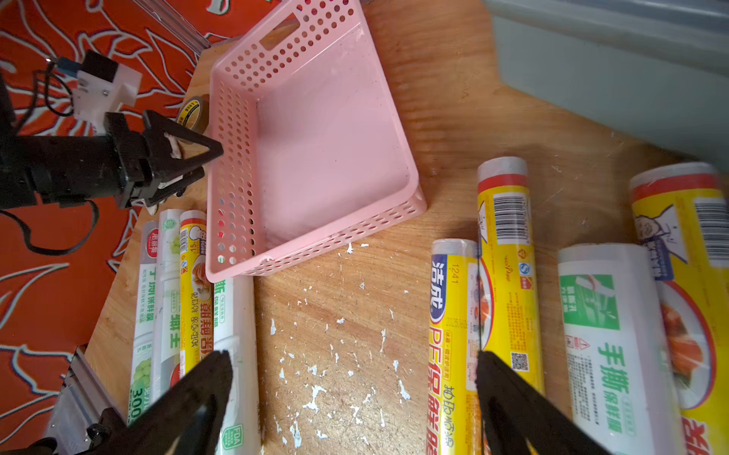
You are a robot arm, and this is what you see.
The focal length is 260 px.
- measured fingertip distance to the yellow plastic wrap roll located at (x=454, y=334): 14 cm
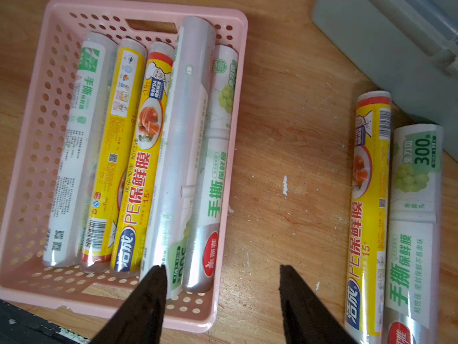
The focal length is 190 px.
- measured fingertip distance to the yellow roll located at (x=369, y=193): 24 cm
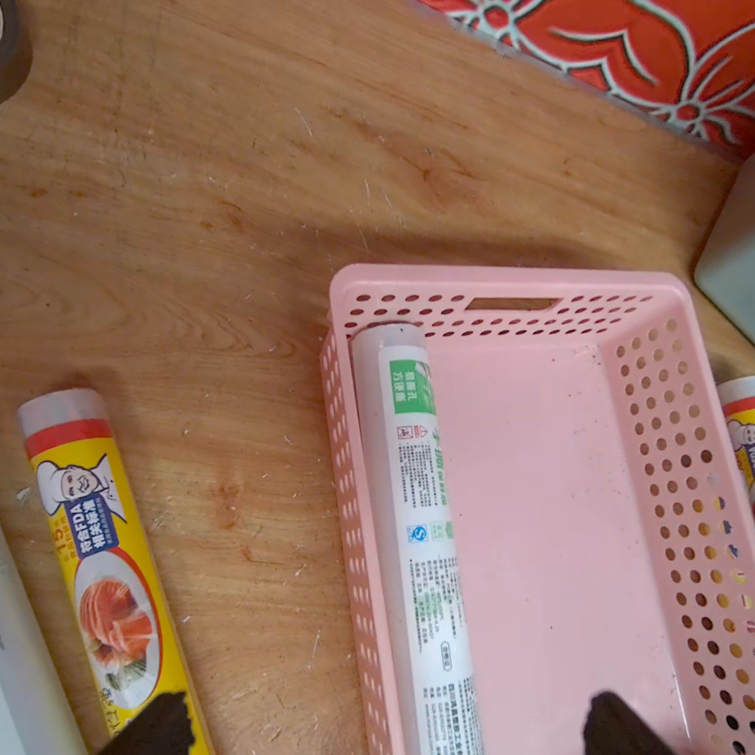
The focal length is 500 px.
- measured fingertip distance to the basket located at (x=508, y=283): 25 cm
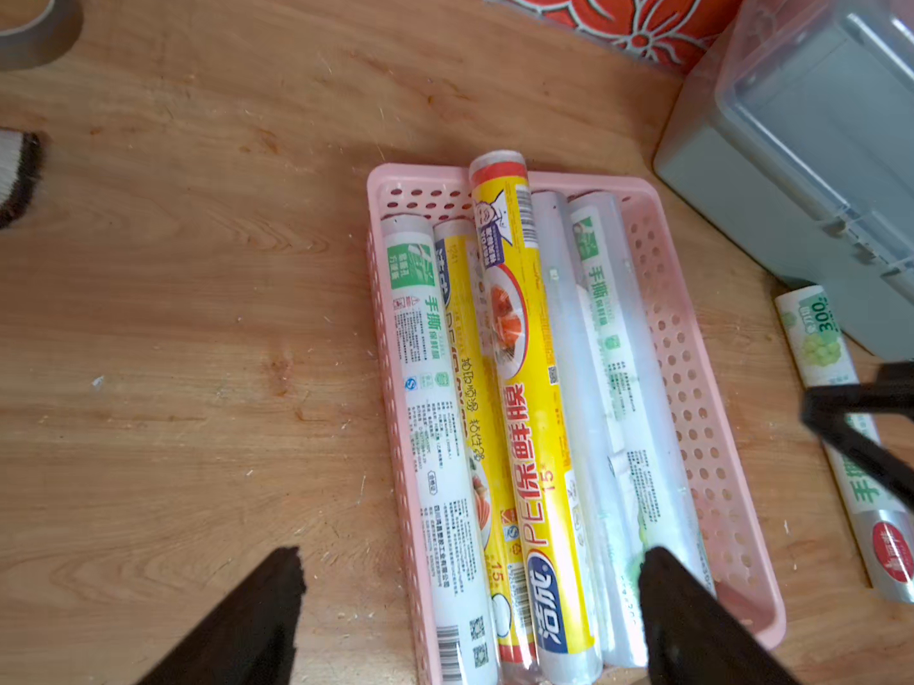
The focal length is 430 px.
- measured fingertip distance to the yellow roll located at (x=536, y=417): 18 cm
